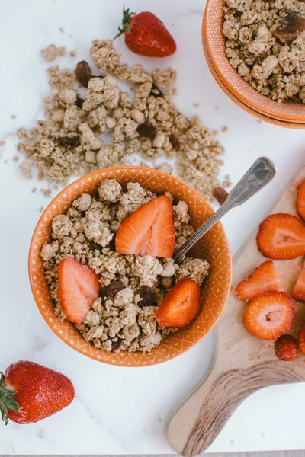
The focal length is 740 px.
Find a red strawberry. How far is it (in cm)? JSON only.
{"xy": [76, 289], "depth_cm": 49.7}
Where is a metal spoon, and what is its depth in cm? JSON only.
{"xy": [232, 200], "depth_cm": 49.1}
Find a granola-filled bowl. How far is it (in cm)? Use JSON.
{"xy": [201, 250], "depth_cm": 53.8}
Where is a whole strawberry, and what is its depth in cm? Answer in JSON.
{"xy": [146, 35], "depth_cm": 57.4}
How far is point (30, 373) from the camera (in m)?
0.544
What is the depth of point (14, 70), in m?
0.593
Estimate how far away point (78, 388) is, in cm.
58.4
